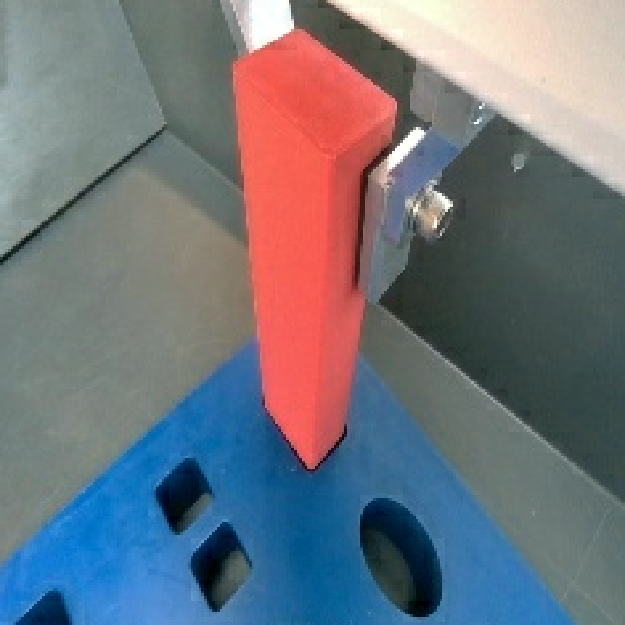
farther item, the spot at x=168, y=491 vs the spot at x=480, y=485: spot at x=480, y=485
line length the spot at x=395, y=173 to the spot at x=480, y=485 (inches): 8.4
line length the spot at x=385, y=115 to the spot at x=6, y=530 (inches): 11.0
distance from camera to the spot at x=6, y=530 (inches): 9.6
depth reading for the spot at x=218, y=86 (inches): 13.5
